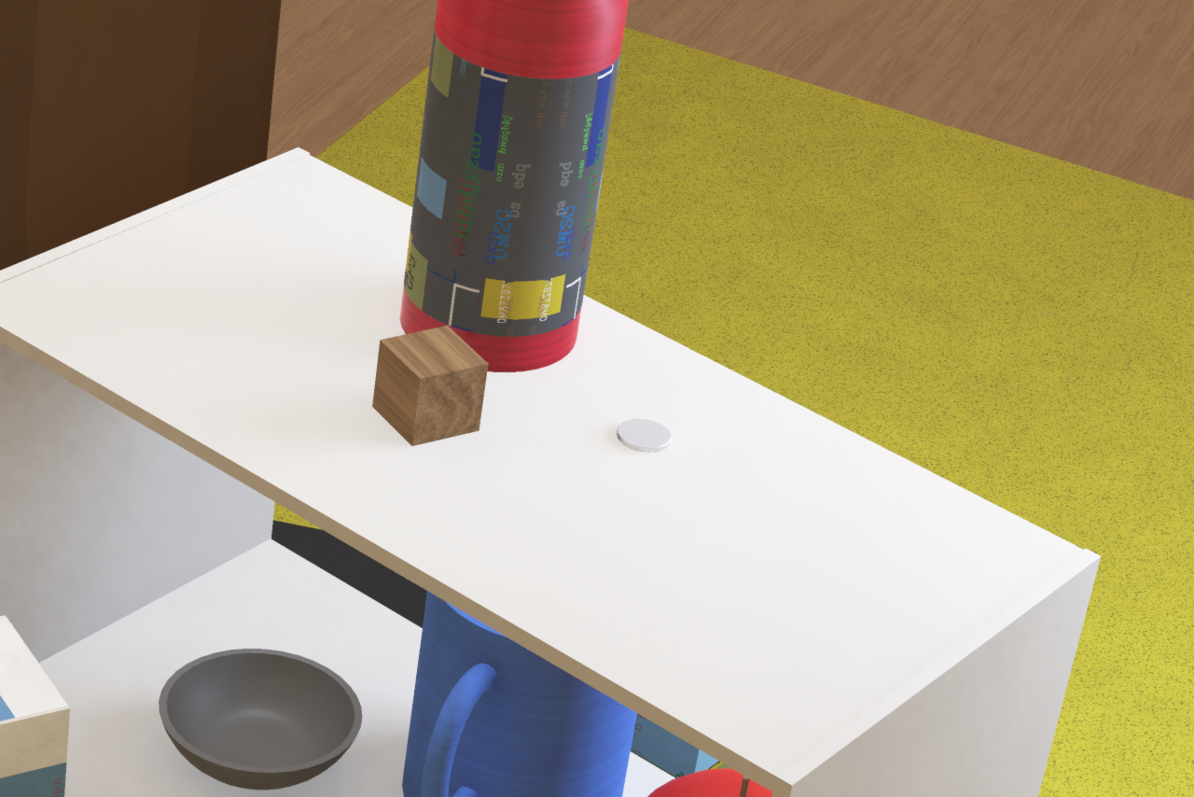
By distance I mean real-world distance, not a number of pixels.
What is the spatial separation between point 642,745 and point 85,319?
41.1 centimetres

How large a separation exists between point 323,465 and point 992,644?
23.1 centimetres

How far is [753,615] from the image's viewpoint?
1.042 m

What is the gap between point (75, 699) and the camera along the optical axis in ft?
4.122

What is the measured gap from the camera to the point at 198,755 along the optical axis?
119.9 cm

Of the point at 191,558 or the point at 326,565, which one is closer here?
the point at 191,558

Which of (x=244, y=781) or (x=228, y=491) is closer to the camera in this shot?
(x=244, y=781)

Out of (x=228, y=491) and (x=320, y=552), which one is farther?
(x=320, y=552)

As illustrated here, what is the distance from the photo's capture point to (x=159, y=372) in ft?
3.674

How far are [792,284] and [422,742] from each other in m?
0.863

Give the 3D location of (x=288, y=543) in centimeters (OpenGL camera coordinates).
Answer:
(-15.1, -7.1, -157.9)

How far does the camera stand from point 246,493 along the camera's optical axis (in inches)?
52.75

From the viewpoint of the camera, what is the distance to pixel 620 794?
122.9 centimetres

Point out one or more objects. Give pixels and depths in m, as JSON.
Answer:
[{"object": "bowl", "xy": [259, 717], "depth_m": 1.256}]

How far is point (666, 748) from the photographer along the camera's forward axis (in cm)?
144.1

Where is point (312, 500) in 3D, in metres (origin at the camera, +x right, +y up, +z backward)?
(-0.094, -0.034, -1.064)

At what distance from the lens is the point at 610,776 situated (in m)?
1.208

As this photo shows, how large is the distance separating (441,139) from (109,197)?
1.192m
